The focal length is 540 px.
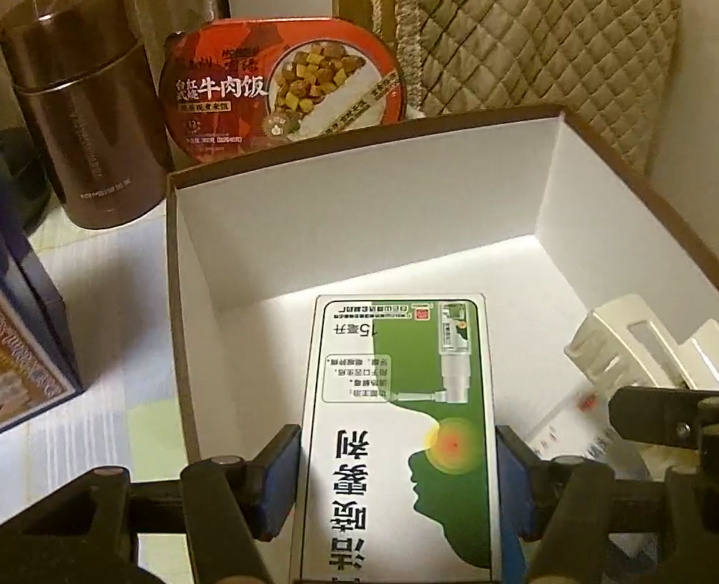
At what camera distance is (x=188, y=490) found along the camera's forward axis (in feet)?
0.29

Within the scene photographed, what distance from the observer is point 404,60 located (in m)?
0.49

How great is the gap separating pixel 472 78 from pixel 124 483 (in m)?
0.53

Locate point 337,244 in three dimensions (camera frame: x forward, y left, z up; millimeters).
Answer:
(342, 14, 30)

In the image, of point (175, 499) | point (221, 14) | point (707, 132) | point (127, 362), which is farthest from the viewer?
point (221, 14)

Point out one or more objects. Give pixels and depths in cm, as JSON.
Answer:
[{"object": "bench", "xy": [75, 425], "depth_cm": 30.2}, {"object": "red meal tub", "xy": [284, 89], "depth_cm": 41.2}, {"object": "open white box", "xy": [356, 230], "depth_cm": 33.8}, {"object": "brown canister", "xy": [82, 107], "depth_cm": 34.7}]

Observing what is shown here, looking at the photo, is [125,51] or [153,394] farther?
[125,51]

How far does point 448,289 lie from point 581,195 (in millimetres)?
110

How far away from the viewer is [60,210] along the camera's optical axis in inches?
17.27

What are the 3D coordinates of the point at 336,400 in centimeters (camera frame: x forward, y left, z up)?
(14.4, 0.6, -2.9)

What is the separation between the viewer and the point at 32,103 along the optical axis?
334 mm

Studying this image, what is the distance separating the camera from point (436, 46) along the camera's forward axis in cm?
49.2

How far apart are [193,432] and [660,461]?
0.507 feet

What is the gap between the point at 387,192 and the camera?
322mm

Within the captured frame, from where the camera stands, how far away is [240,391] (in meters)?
0.31

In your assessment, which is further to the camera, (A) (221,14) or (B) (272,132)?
(A) (221,14)

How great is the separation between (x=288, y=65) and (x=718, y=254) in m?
0.68

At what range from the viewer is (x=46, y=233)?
42.1 centimetres
